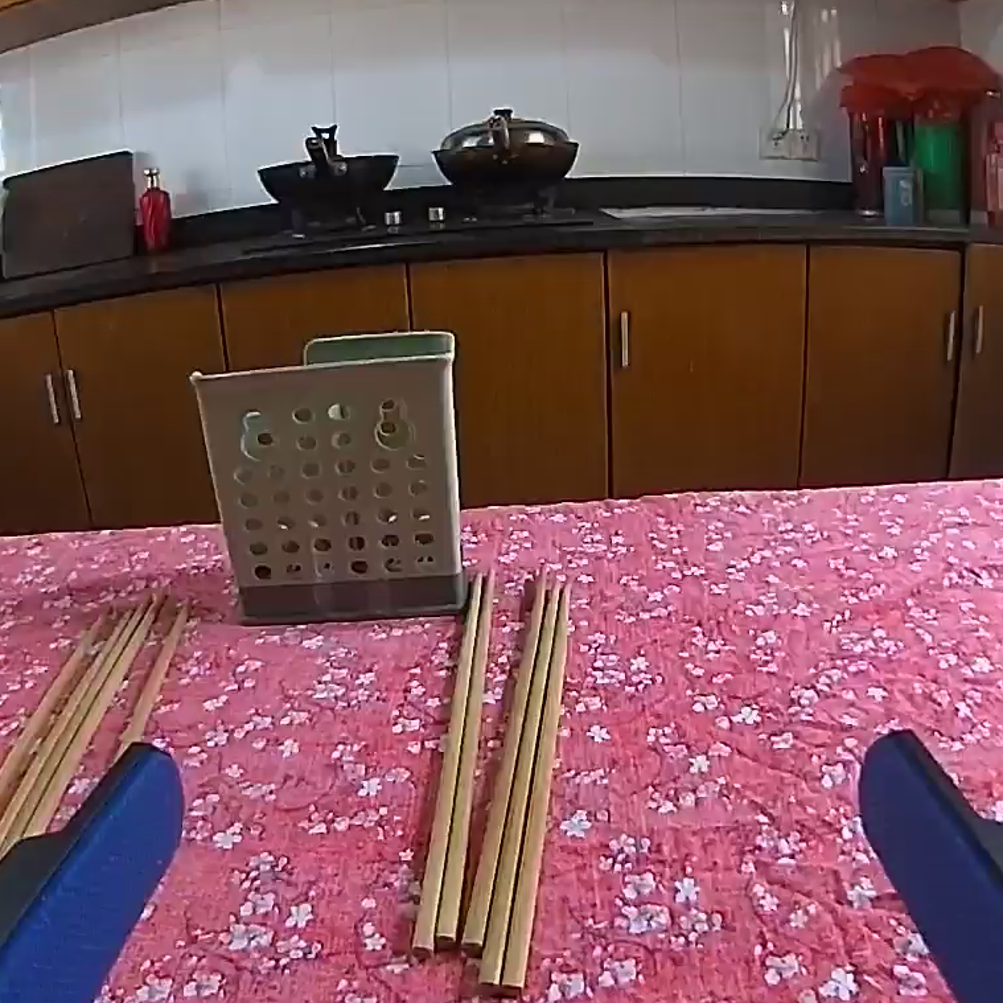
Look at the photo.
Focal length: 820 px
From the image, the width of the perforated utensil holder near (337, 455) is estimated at 12.8 cm.
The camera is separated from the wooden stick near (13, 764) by 31.0 cm.
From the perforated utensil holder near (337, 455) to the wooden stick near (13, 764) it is 22.3 cm.
